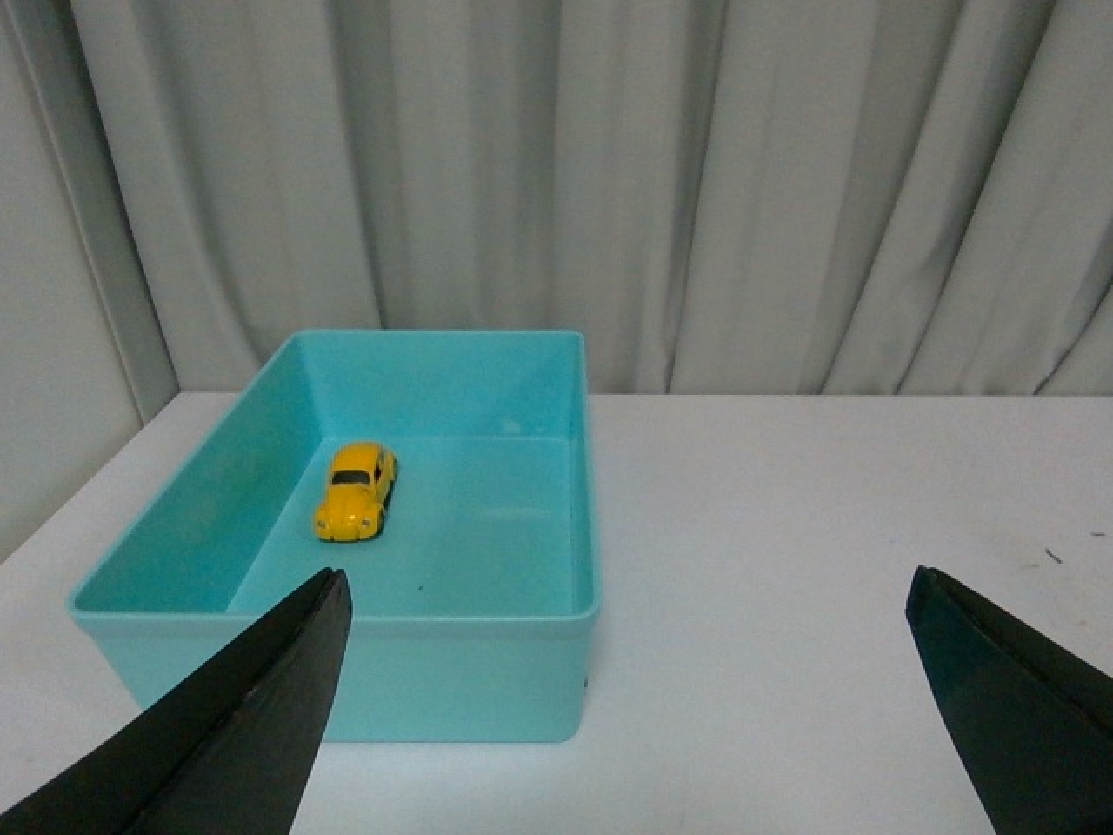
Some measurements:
- Should someone behind the camera, looking the same way, grab the toy with their right or left hand to avoid reaching across their body?
- left
- Which side of the image has the toy in it, right or left?
- left
